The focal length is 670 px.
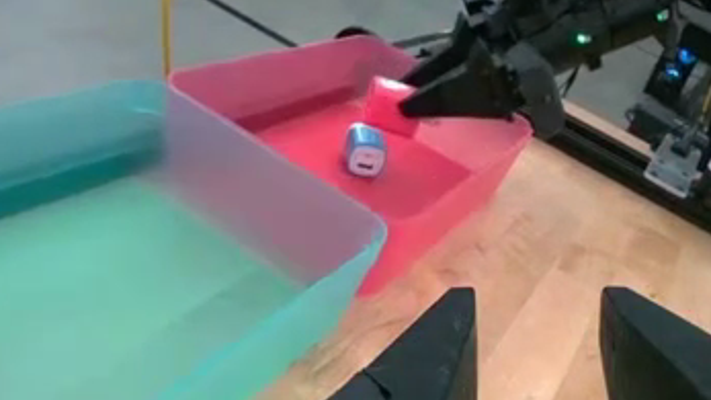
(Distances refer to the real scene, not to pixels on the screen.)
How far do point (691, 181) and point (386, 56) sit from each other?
0.361 meters

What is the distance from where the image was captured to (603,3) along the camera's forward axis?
17.13 inches

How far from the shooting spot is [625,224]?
0.610 meters

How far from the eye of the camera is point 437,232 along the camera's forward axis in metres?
0.474

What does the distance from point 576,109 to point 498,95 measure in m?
0.405

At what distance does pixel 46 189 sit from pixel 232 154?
10.4cm

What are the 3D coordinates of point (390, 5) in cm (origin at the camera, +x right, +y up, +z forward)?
(21.5, 114.3, 391.9)

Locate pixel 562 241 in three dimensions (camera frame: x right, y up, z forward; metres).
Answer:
(0.177, -0.035, 0.548)

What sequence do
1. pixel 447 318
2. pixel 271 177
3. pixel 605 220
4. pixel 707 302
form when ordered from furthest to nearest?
pixel 605 220, pixel 707 302, pixel 271 177, pixel 447 318

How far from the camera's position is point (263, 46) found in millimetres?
2919

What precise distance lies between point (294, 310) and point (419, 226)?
5.11 inches

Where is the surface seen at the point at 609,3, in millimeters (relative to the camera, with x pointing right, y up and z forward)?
(175, 136, 435)

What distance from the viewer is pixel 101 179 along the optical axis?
442 mm

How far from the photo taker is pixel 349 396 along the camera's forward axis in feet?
0.231

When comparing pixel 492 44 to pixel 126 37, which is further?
pixel 126 37

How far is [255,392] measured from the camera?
1.109 ft

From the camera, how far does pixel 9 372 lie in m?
0.319

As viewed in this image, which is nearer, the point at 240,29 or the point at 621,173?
the point at 621,173

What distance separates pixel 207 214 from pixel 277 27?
276.3cm

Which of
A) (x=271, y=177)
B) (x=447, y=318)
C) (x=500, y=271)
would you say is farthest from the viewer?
(x=500, y=271)

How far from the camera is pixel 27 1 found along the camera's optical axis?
8.537 ft

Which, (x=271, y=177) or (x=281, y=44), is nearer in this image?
(x=271, y=177)

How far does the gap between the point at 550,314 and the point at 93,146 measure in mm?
313
